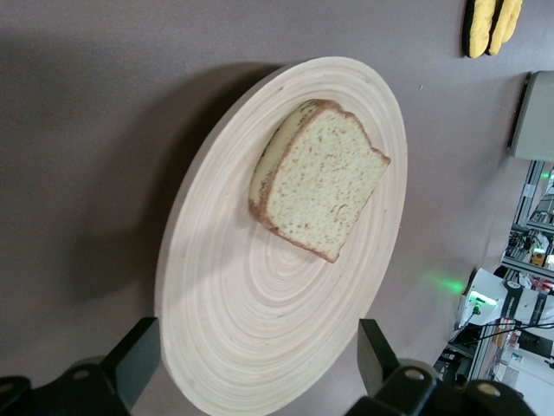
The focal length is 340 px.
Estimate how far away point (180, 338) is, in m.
0.198
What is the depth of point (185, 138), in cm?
21.2
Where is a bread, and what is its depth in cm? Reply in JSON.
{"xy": [325, 186], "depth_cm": 26.7}
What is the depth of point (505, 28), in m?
0.550
